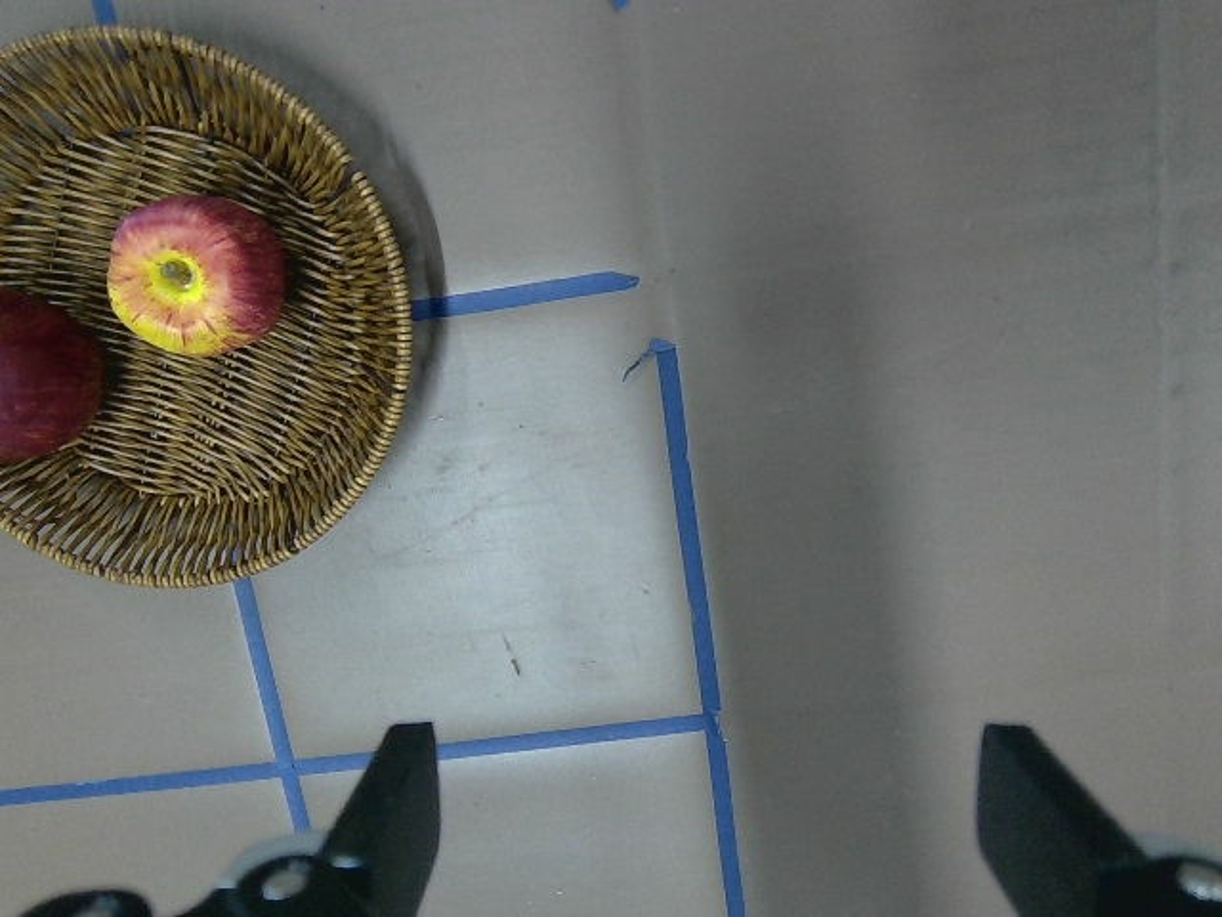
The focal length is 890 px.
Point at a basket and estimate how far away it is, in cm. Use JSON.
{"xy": [218, 463], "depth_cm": 45.0}
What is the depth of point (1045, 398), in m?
0.436
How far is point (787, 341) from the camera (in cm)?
43.2
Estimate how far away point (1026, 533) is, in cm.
45.3
